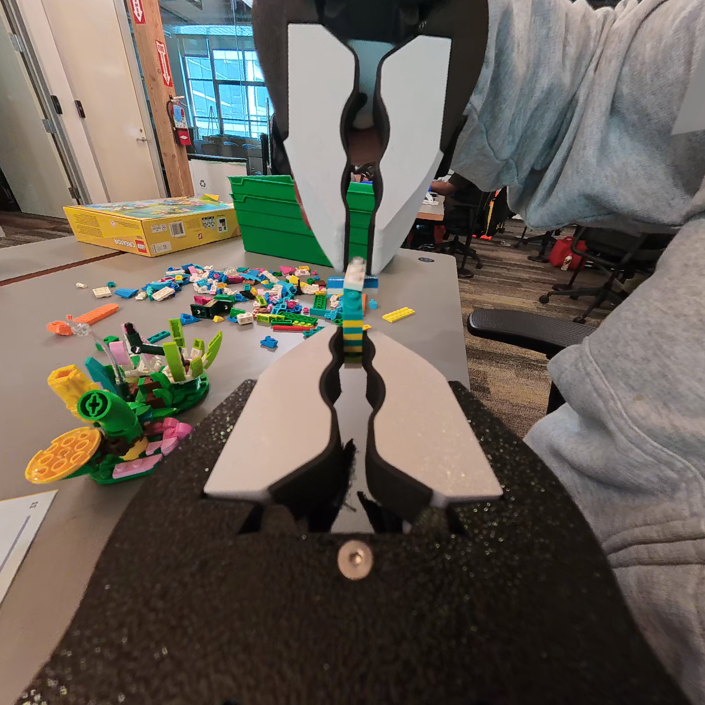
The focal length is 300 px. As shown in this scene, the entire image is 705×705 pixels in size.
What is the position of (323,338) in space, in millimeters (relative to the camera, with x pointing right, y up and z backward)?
(-11, 5, -116)

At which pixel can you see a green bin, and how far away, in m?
[274, 216], 0.535 m

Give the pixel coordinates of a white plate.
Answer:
(355,275)

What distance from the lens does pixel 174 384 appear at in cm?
22.8

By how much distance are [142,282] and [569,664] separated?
0.524 m

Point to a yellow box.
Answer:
[151, 227]

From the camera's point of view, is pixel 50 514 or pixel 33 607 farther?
pixel 50 514

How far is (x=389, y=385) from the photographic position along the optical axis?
9.3 centimetres

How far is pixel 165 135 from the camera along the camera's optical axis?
295.3cm

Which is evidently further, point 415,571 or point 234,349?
point 234,349

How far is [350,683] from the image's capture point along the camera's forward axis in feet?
0.124

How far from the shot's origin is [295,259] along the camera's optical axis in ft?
1.869

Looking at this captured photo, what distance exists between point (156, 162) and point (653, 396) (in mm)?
5819

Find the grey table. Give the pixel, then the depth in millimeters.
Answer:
(423, 343), 341 millimeters

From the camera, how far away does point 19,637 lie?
0.117 m

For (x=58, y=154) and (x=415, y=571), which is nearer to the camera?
(x=415, y=571)

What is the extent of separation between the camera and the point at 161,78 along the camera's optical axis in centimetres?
272.7

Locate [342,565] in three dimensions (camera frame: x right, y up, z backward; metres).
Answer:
(-0.002, -0.036, -0.050)

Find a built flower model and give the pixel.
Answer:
(124, 400)

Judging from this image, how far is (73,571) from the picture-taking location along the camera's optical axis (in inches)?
5.35

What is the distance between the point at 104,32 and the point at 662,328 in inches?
224.84

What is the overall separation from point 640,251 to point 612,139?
2396mm
